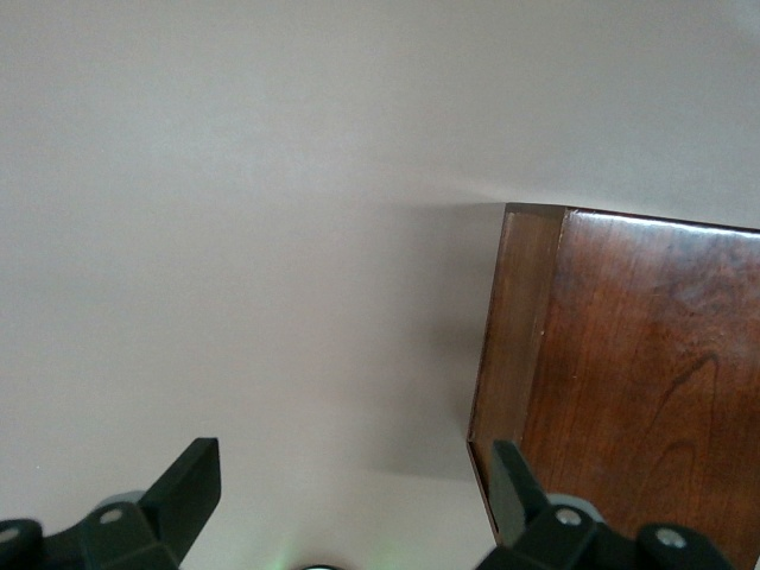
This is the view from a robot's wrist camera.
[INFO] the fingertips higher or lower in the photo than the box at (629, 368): lower
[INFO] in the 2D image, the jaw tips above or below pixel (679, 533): above
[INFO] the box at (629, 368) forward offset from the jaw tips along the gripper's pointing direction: 0.253 meters
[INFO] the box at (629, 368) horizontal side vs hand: right
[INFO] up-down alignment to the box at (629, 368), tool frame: 0.032 meters down
